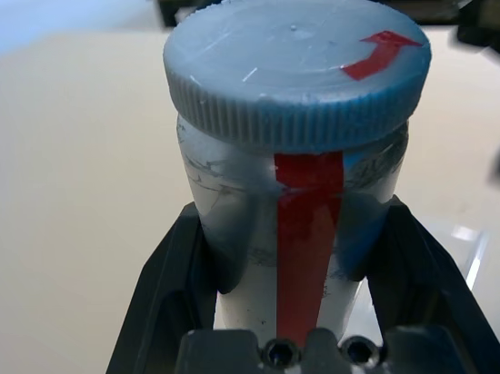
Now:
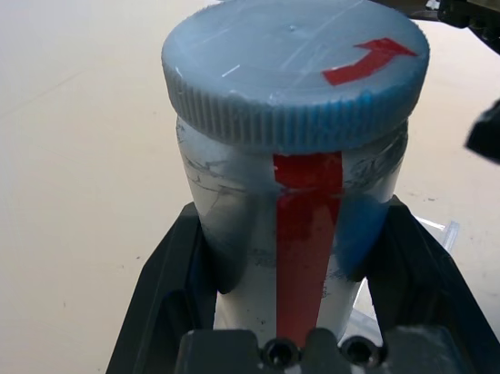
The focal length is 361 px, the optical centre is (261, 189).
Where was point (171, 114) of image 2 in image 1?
hidden
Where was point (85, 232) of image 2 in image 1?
[130, 277]
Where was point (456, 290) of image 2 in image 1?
on the gripper
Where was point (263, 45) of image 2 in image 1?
moved
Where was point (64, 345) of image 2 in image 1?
out of view
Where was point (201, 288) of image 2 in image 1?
on the gripper
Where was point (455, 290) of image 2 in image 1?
on the gripper
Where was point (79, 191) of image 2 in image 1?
[122, 237]
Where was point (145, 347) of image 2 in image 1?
on the gripper
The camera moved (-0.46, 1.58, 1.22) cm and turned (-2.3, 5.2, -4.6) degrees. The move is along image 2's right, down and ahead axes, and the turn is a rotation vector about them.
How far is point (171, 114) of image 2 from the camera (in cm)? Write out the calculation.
Same point in image 1: hidden, so can't triangulate
Estimated depth ≈ 36.0 cm
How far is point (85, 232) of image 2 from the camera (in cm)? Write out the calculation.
Same point in image 1: (130, 277)
Lens distortion: small
Without the rotation = (130, 277) rotated by (2.3, -5.2, 4.6) degrees = (87, 253)
Shift in y = 253 - 232 = 21 px
Pixels from centre = 253 - 189 = 64 px
Depth = (focal length × move down - pixels from centre × move ahead) / shift = (361 × 1.58 - 64 × 1.22) / 21 = (570.38 - 78.08) / 21 = 492.3 / 21 = 23.4 cm
